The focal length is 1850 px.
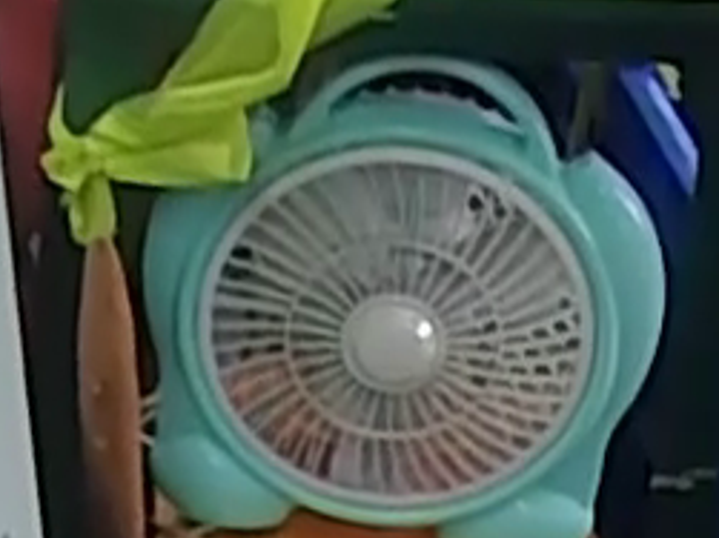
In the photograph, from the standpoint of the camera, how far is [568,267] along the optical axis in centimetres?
85.3

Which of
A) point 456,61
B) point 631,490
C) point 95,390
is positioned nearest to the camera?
point 95,390

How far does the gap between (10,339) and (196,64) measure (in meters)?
0.218

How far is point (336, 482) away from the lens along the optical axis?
902 millimetres

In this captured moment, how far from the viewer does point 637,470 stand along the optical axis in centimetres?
108.8

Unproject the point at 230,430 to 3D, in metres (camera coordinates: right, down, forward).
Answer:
(-0.063, 0.078, 0.894)

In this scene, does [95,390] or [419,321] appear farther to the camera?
[419,321]

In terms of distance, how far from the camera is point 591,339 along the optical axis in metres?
0.871

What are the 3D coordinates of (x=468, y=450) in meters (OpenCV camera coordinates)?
(0.052, 0.087, 0.883)

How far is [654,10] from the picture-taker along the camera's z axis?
77.1cm

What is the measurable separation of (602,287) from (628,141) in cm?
30.4

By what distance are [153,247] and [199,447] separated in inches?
4.34

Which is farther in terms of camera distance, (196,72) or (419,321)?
(419,321)

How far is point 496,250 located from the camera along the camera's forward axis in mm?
851

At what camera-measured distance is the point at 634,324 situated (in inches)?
34.49

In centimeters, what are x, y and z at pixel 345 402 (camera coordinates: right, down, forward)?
(-0.7, 6.3, 87.7)

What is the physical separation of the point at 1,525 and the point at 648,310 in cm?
45.8

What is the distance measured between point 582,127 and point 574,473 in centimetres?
50.7

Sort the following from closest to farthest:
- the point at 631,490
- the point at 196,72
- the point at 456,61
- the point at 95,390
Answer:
the point at 95,390 < the point at 196,72 < the point at 456,61 < the point at 631,490

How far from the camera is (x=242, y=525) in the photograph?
91.5 centimetres

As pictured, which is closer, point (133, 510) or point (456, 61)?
point (133, 510)

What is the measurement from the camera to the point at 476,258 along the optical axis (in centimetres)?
84.9

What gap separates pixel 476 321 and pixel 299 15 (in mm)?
207
